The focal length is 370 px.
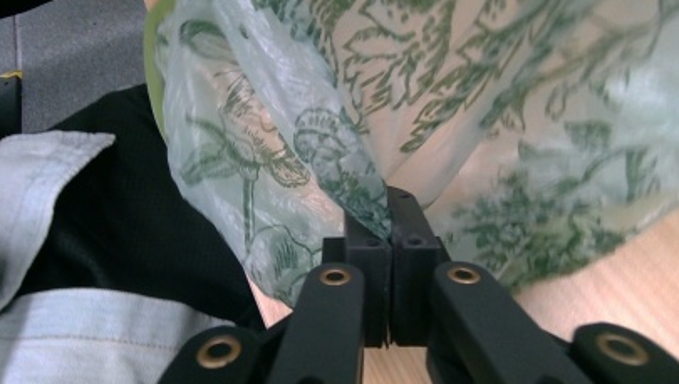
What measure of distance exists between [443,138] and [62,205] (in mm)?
256

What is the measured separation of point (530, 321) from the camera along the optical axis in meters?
0.058

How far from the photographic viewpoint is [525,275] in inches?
4.92

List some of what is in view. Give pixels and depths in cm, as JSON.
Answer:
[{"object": "bag", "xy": [492, 91], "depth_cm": 15.4}]

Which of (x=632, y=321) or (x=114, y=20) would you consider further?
(x=114, y=20)

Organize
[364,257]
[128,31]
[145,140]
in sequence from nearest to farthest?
[364,257], [145,140], [128,31]

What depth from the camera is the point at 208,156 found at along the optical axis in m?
0.119

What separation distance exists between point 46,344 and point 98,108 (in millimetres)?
202

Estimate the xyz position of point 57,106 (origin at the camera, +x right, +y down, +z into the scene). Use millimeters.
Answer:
(-872, -265, 1128)

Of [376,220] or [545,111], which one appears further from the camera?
[545,111]

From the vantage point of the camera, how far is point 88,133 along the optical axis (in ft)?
0.972

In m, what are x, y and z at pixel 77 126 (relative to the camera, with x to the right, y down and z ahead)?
(-0.220, -0.055, 0.306)

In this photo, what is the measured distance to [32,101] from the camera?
115.2 centimetres

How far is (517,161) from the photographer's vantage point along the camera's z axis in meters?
0.145

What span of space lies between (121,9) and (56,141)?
136.6 cm

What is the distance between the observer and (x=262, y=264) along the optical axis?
4.15 inches

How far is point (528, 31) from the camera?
0.507ft
